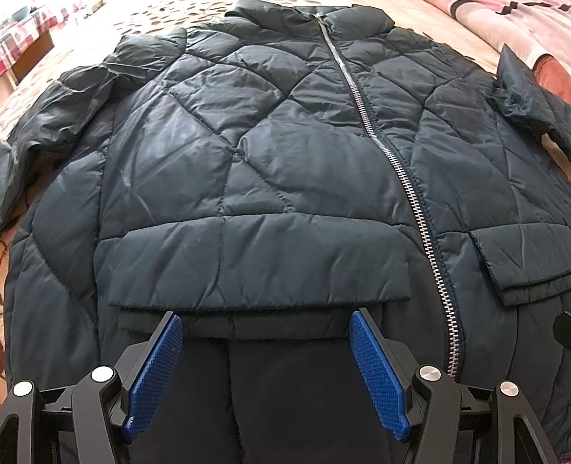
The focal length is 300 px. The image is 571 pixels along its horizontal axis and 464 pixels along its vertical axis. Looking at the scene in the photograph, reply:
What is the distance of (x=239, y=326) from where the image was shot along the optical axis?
11.8cm

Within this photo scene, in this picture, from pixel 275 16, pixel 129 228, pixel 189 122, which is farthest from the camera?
pixel 275 16

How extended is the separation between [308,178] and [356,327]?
0.084 metres

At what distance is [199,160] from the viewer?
0.541 feet

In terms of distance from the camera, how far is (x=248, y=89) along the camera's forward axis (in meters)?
0.234

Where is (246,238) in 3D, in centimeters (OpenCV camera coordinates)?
(-1.8, 0.3, 13.4)

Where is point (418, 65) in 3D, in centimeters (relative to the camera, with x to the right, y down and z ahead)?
(17.0, -21.0, 30.6)

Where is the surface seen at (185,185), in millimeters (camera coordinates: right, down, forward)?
(-54, -26, 155)

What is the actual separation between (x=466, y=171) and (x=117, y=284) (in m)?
0.236

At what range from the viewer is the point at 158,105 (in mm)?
208

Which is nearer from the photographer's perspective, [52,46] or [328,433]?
[328,433]

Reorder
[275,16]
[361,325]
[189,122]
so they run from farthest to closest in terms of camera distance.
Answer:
[275,16] → [189,122] → [361,325]

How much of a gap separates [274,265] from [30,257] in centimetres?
15.0

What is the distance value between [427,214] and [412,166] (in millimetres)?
41

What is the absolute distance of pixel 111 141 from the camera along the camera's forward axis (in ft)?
0.626

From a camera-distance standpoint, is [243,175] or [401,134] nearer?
[243,175]

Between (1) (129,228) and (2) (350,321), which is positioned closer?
(2) (350,321)

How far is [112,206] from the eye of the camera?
156 millimetres

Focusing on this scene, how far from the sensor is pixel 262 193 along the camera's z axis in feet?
0.497

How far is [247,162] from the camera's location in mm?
166

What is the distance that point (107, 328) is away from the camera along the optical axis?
0.126m

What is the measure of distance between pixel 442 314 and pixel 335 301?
0.214 ft

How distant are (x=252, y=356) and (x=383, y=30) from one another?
44.3cm
